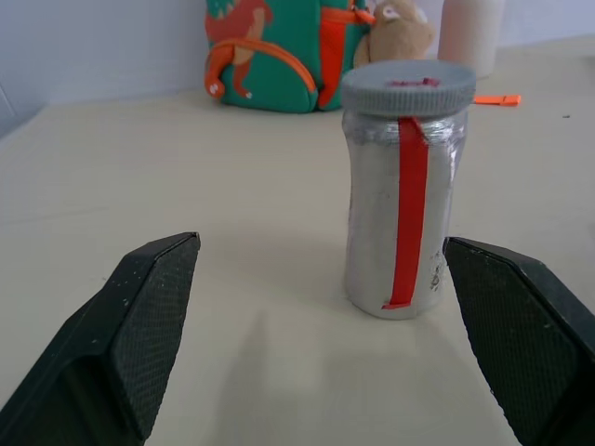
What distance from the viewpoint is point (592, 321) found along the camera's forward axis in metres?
0.06

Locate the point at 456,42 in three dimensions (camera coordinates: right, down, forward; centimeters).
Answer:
(21.9, -25.2, 50.0)

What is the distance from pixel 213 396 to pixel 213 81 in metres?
0.42

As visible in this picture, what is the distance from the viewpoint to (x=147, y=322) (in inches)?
2.68

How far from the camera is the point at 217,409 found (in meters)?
0.14

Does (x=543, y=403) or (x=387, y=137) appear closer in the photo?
(x=543, y=403)

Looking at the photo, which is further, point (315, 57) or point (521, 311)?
point (315, 57)

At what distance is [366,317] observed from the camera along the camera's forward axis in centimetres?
17.8

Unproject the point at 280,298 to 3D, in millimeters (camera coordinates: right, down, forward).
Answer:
(-9, 39, 194)

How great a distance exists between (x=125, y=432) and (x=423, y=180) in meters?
0.12

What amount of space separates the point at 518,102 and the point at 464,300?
446 millimetres

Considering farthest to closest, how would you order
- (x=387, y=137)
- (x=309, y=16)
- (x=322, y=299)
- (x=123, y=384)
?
(x=309, y=16) > (x=322, y=299) > (x=387, y=137) > (x=123, y=384)

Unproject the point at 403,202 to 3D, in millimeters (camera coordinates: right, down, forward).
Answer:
(41, -9, 141)

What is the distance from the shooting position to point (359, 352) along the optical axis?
0.16 meters

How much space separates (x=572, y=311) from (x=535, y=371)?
0.041ft

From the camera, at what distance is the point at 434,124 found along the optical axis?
13.0cm

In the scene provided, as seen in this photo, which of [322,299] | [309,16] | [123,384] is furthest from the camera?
[309,16]

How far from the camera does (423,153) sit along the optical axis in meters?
0.13

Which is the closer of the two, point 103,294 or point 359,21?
point 103,294

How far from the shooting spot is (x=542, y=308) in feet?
0.21

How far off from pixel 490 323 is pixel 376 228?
0.250ft

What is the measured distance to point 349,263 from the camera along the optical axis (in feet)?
0.59

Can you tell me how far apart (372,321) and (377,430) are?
5.3 cm
